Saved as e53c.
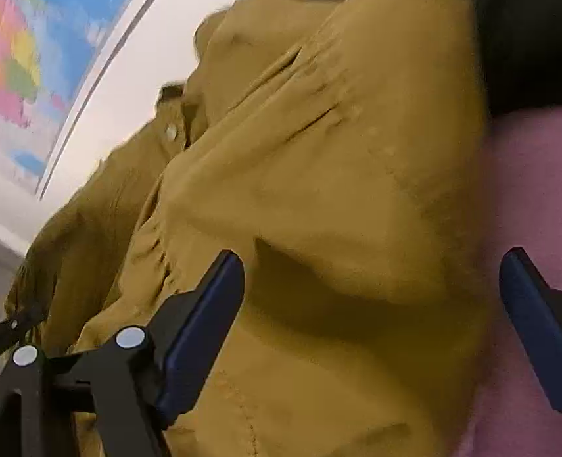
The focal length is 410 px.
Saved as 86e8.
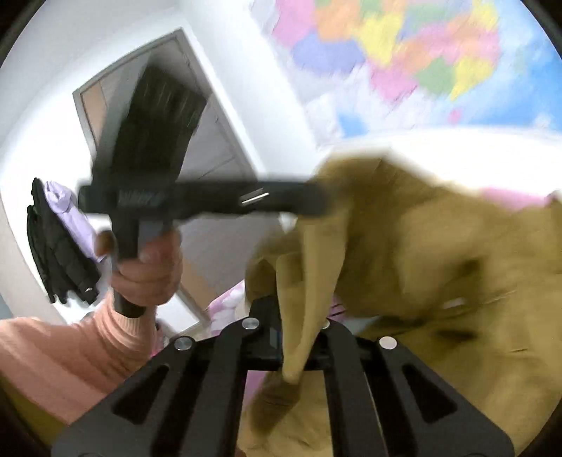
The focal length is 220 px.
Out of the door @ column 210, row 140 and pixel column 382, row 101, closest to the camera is pixel column 382, row 101.
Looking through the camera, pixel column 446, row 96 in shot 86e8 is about twenty-four centimetres away.
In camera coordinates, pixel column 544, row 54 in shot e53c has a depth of eleven centimetres.
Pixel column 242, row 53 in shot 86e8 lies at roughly seventy-one centimetres from the camera.
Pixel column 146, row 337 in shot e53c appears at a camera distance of eight centimetres.
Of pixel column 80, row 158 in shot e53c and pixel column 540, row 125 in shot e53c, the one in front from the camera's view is pixel column 540, row 125 in shot e53c.
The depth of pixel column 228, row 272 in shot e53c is eleven centimetres.
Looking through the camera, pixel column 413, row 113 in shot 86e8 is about thirty-three centimetres away.
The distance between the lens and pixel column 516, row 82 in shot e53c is twelve centimetres.
